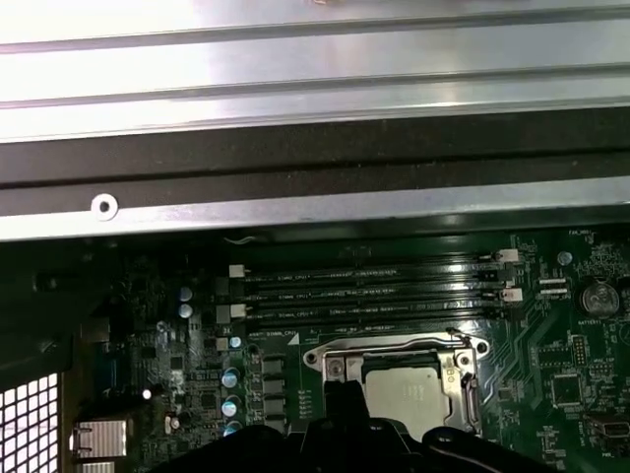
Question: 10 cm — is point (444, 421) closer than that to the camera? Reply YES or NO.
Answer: NO

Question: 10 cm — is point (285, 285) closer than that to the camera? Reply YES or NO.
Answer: NO

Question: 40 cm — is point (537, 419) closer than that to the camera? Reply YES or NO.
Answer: YES

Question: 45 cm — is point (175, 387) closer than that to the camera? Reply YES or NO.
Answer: YES

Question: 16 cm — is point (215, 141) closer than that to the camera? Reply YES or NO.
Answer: YES

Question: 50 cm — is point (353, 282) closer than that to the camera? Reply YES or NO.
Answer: YES

